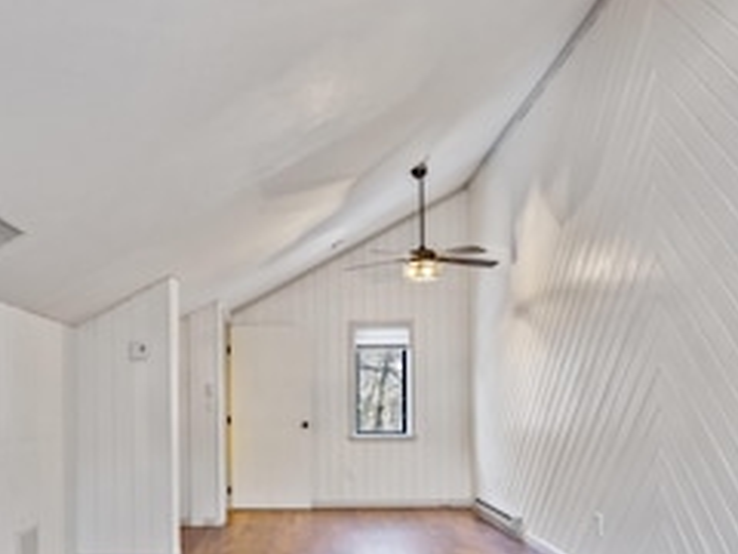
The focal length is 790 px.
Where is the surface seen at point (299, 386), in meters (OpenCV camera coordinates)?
(-0.77, 1.20, 8.30)

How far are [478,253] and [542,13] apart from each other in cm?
265

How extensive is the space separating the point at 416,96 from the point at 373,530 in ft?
13.5

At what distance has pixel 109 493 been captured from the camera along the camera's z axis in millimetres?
5299

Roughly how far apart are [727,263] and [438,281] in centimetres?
532

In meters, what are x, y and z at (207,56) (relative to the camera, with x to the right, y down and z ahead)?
(-0.53, -0.68, 2.63)

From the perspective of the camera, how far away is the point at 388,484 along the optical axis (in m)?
8.31

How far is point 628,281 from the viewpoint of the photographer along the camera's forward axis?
4.44m

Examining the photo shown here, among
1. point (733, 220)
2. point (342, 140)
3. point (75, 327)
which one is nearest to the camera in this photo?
point (733, 220)

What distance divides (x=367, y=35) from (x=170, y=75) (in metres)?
0.89

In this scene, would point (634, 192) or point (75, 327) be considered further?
point (75, 327)

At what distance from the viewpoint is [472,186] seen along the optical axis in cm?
876

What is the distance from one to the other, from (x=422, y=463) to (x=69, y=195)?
6.00 m

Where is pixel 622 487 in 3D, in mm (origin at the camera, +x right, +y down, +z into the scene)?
(1389, 1201, 4442)

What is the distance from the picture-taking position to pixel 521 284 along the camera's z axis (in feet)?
21.7

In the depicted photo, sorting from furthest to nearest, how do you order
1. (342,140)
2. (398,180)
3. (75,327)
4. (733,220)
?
(398,180), (75,327), (342,140), (733,220)

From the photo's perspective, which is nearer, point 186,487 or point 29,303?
point 29,303

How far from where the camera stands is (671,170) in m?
3.99

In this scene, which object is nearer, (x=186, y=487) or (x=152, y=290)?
(x=152, y=290)

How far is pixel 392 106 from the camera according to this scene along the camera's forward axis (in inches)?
164

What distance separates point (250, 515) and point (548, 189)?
4.29 metres

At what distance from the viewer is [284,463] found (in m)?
8.16

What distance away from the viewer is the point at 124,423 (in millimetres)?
5351
